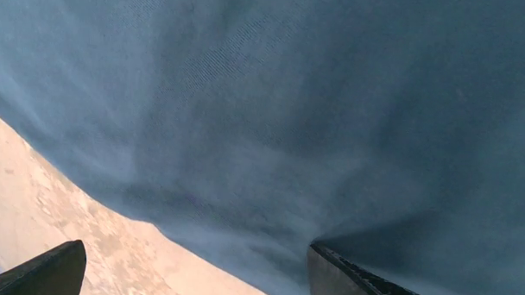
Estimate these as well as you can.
L/R offset to the garment at x=276, y=114 from the tips, in cm? Leave out the unit. Positive means right. Answer: 2.7
How far is the garment at x=276, y=114 from where the picture was taken, in cm? Leave out the unit. Answer: 11.8
